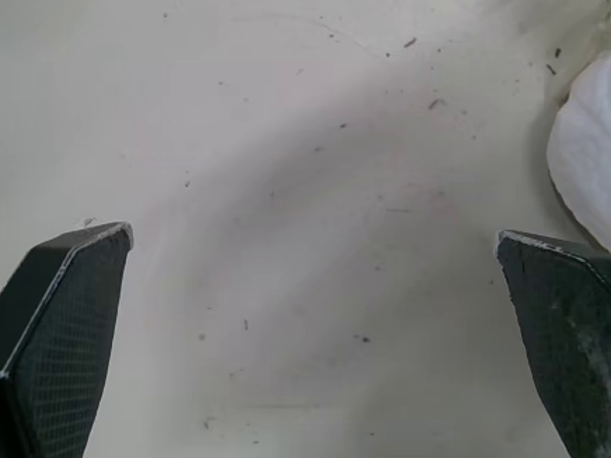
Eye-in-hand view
Q1. Compare the depth of point (21, 371) and point (252, 227); which is closer to the camera?
A: point (252, 227)
B: point (21, 371)
A1. B

Q2. Given 80mm, is point (425, 32) nearer the camera than that?
A: Yes
B: No
A2. B

Q3. Looking at this photo, what's the depth of point (543, 355)?
A: 22mm
B: 11mm
C: 45mm
D: 90mm
A3. D

Q4. which one closer to camera, point (402, 275) or point (192, 55)?
A: point (192, 55)
B: point (402, 275)
A4. B

Q5. From the camera, how far is point (237, 328)?
A: 128mm
B: 69mm
C: 37mm
A5. A

Q6. What's the spatial distance between point (237, 328) and point (402, 275)?
A: 177mm
B: 84mm
C: 19mm
D: 40mm
A6. D

